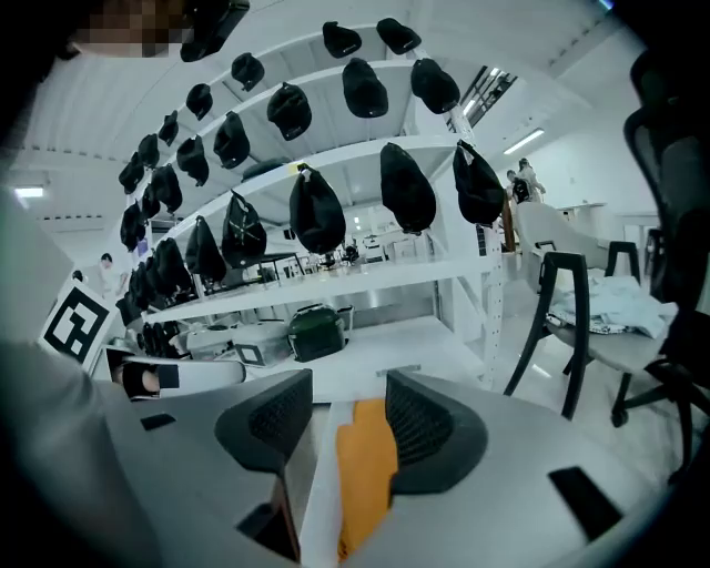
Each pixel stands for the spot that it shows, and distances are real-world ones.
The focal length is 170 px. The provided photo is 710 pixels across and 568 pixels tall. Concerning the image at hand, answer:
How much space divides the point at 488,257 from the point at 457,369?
440 mm

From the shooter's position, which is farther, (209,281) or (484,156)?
(209,281)

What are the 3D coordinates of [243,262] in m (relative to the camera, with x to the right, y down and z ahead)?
(-0.358, -0.079, 0.494)

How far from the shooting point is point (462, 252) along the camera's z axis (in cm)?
84.7

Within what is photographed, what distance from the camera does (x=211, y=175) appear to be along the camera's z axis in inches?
30.15

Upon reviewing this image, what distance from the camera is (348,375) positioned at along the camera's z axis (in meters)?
0.690

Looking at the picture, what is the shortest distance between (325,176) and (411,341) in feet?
2.848

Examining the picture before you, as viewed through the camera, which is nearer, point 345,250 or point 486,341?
point 486,341

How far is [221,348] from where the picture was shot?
3.340ft

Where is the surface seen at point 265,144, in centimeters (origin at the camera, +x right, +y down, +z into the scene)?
(-48.4, -79.5, 70.8)

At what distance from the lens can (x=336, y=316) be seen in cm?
89.3

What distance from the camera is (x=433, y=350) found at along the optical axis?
72.9 centimetres

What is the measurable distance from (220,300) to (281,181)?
0.502 metres

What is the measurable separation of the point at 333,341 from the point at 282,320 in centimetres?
42.3

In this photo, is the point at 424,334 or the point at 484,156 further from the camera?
the point at 424,334

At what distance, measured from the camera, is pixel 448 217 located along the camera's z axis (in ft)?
2.730

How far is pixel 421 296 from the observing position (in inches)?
43.85
